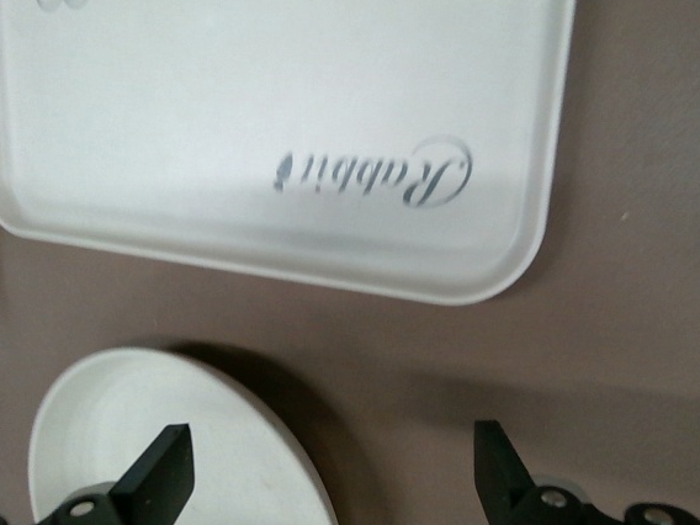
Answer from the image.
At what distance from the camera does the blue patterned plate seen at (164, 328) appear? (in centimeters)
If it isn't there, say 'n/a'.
n/a

Does this frame include the plate?
yes

